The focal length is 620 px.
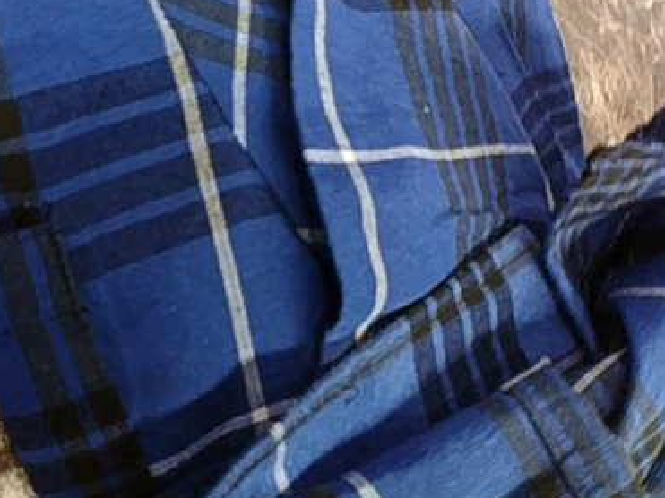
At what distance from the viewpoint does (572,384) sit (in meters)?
0.160

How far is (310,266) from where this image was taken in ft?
0.461

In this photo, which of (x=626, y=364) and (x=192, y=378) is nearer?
(x=192, y=378)

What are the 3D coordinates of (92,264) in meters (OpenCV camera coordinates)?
(-0.046, 0.003, 0.112)

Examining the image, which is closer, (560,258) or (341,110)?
(341,110)

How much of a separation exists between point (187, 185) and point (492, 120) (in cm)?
10.6

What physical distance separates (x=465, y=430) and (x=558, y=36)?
0.191 m

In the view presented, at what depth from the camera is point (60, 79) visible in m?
0.103

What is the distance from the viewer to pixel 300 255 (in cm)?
13.8

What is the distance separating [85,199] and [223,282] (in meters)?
0.034

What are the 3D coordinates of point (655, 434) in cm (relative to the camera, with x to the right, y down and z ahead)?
(9.8, 5.6, 16.4)

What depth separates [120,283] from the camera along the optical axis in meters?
0.115

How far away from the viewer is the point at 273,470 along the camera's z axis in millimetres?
130

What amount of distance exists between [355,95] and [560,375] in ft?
0.307

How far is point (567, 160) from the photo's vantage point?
26.1 centimetres

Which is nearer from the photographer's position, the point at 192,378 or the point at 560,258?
the point at 192,378

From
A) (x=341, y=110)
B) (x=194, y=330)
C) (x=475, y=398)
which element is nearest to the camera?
(x=194, y=330)

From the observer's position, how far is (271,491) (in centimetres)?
13.3

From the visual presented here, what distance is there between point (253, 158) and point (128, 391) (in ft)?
0.186

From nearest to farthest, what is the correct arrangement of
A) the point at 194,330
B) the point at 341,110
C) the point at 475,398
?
the point at 194,330
the point at 341,110
the point at 475,398

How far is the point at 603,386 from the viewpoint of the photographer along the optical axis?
0.523 ft

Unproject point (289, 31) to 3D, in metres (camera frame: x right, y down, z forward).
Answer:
(-0.010, -0.052, 0.142)
